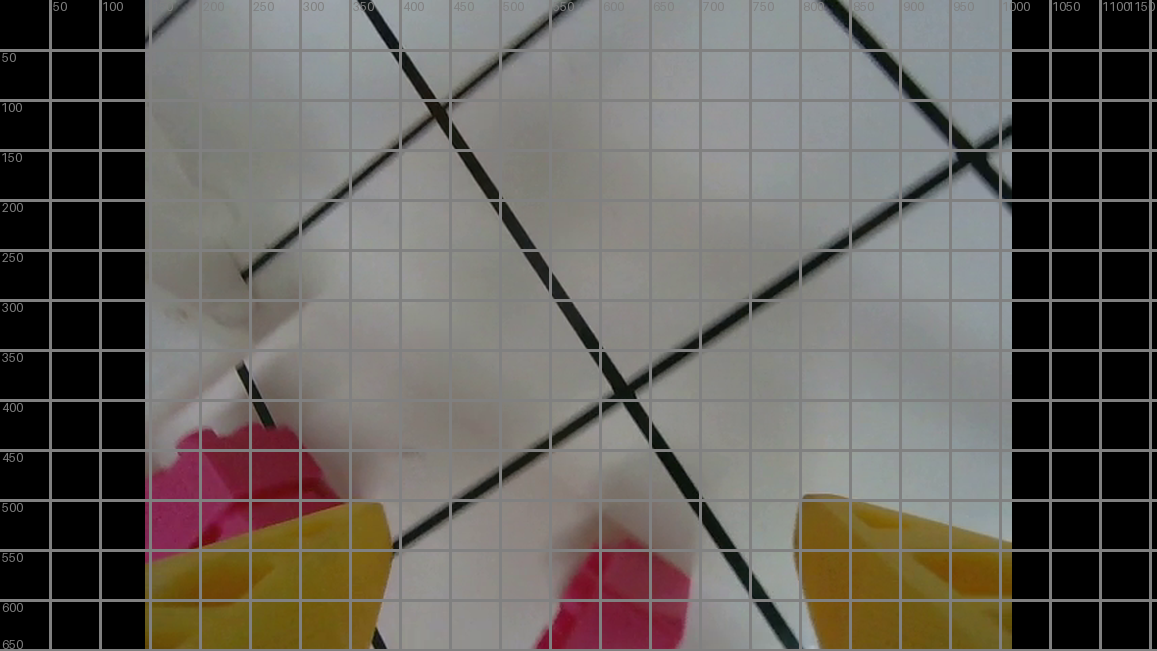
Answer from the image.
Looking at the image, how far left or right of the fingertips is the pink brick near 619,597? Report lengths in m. right by 0.007 metres
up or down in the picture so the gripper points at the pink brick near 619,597 down
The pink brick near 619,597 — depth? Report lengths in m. 0.111 metres
